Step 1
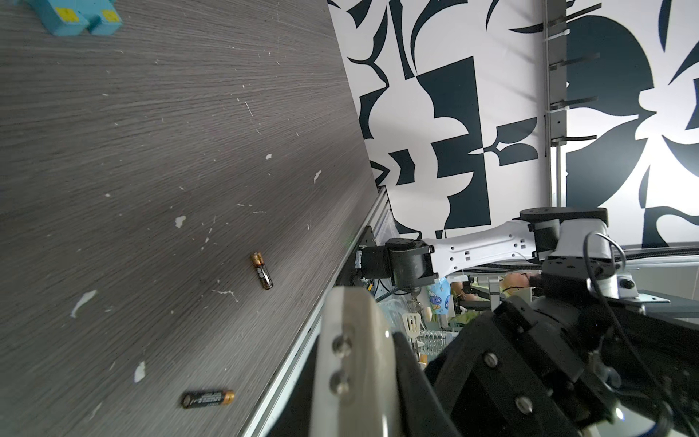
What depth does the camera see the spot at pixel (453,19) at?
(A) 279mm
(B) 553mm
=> (B) 553mm
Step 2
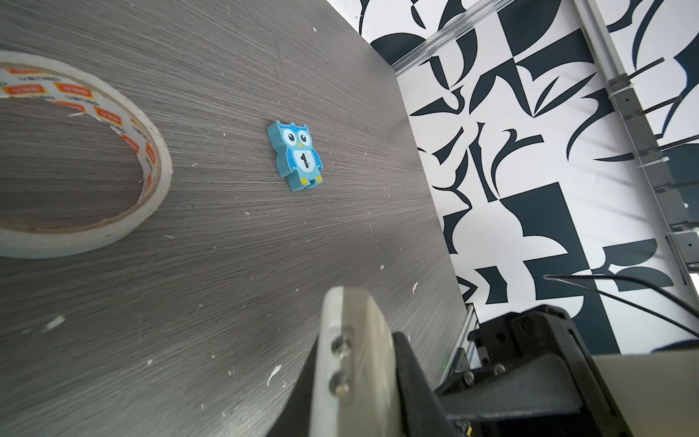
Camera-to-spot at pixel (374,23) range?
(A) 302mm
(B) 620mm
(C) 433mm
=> (B) 620mm
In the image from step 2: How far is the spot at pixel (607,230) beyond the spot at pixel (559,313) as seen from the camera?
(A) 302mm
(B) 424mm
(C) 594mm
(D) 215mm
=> (B) 424mm
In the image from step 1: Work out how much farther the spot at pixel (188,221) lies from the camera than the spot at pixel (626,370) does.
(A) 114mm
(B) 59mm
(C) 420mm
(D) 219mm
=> (B) 59mm
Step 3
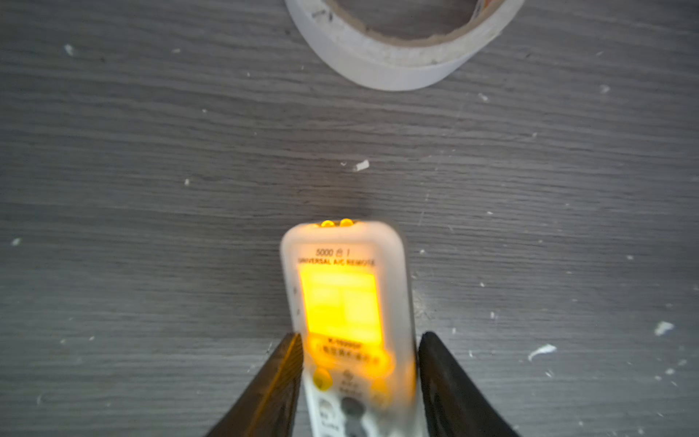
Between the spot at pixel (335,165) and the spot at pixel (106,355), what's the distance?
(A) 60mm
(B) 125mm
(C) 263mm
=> (B) 125mm
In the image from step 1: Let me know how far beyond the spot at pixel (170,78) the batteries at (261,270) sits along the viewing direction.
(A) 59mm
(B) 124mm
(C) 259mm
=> (A) 59mm
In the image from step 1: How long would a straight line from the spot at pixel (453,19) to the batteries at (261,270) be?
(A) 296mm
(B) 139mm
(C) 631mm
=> (C) 631mm
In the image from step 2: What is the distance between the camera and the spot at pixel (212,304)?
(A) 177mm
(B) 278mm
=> (A) 177mm
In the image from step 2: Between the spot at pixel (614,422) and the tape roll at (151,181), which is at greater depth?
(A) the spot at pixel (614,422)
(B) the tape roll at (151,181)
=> (B) the tape roll at (151,181)
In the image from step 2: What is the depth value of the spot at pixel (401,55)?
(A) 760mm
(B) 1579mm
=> (A) 760mm
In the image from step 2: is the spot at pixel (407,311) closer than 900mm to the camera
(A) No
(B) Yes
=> (B) Yes
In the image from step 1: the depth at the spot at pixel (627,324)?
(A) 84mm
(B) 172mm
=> (B) 172mm
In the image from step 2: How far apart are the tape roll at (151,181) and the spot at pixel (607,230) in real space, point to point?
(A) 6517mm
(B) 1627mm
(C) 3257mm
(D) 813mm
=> (D) 813mm
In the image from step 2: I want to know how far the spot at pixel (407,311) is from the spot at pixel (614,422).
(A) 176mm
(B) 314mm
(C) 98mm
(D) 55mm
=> (B) 314mm
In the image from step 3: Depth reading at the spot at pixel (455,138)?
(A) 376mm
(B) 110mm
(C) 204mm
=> (B) 110mm
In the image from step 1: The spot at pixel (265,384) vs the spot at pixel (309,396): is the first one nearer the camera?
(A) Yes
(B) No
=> (B) No
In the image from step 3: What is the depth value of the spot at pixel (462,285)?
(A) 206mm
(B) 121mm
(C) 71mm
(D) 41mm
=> (B) 121mm
